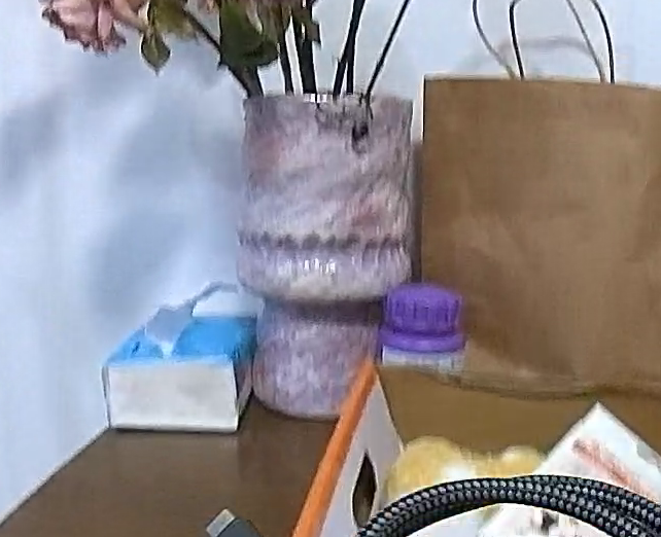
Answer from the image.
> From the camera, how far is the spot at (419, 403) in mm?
491 mm
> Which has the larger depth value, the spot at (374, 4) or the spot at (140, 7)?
the spot at (374, 4)
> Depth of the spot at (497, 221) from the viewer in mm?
572 mm
